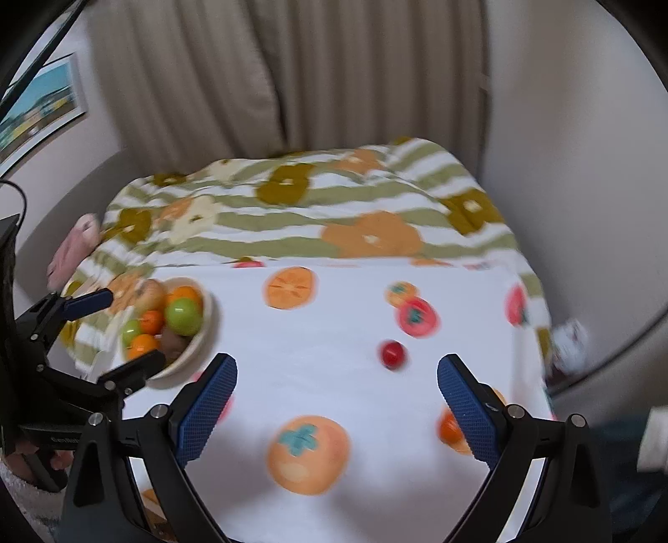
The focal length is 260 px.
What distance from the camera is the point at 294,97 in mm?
961

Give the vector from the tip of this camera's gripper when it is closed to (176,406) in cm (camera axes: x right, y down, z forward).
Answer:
(-5.6, 0.6, -6.0)

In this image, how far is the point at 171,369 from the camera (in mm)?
278

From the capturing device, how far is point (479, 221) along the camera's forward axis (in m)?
0.668

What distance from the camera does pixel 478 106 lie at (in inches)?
34.04

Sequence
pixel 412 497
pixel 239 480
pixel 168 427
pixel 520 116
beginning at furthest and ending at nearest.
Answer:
pixel 520 116, pixel 239 480, pixel 412 497, pixel 168 427

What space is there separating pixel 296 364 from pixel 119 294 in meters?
0.868

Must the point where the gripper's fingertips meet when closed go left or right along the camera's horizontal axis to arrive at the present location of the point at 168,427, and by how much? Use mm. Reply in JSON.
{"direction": "left", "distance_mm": 55}

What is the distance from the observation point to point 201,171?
4.097ft

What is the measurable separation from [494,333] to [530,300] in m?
0.308

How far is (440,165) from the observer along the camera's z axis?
2.830 feet

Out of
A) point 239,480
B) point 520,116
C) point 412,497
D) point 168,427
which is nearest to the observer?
point 168,427

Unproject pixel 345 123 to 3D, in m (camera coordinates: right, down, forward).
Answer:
(0.057, -0.827, 1.112)

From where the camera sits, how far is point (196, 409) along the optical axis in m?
0.072

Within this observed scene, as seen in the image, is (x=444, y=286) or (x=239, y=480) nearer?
(x=239, y=480)

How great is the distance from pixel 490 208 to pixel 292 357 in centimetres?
75.8

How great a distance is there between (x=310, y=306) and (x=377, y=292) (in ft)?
0.324

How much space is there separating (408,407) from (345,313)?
15.3 cm

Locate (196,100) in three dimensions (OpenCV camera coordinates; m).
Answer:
(-0.717, -0.966, 0.927)

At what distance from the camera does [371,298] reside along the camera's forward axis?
363mm

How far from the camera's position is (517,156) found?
754 millimetres

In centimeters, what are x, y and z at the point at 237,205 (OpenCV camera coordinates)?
(-37.6, -31.3, 91.4)

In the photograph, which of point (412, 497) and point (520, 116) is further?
point (520, 116)

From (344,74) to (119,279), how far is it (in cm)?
134.8

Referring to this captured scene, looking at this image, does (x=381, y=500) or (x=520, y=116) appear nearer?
(x=381, y=500)

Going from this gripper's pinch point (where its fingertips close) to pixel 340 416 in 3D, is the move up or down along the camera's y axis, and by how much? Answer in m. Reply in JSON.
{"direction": "down", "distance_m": 0.111}

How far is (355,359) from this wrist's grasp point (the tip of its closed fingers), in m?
0.188
